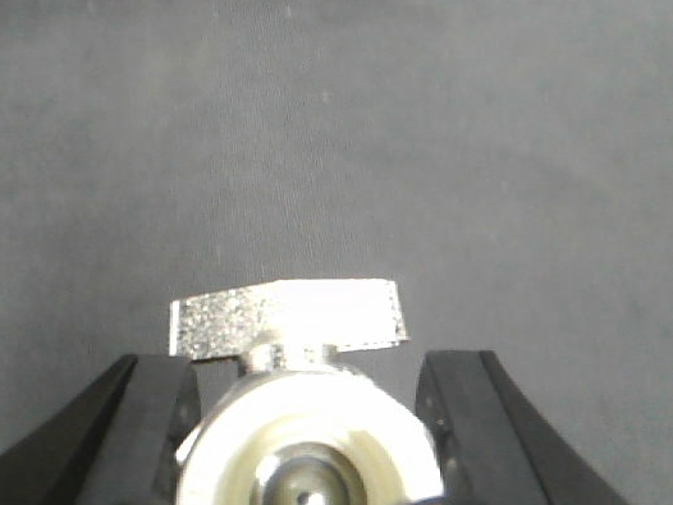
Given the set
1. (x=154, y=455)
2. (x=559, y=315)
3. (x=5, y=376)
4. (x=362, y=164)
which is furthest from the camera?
(x=362, y=164)

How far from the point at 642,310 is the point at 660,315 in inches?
0.49

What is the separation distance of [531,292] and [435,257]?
7.5cm

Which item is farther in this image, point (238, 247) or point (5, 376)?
point (238, 247)

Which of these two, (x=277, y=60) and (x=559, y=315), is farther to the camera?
(x=277, y=60)

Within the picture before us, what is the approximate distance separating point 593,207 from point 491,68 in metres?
0.173

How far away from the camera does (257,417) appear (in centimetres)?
10.6

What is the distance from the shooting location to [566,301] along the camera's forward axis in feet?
1.608

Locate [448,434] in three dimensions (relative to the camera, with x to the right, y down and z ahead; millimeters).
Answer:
(17, 27, 99)

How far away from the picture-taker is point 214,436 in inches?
4.08

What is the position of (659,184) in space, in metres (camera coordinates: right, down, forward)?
(0.270, -0.058, 0.550)

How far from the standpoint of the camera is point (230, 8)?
2.134 ft

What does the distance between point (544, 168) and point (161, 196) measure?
32.8cm

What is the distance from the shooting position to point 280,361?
11.6cm

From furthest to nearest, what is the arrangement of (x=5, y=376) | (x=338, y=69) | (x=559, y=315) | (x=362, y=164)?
(x=338, y=69)
(x=362, y=164)
(x=559, y=315)
(x=5, y=376)

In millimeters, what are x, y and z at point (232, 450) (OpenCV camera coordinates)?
(-17, 32, 103)

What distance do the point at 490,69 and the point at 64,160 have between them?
0.407 m

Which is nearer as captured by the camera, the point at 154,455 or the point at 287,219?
the point at 154,455

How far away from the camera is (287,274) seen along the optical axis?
0.493 m

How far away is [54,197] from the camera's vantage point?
521mm

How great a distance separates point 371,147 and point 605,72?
0.245 meters

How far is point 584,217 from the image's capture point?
53.0cm

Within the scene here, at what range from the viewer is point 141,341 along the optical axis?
1.502 ft
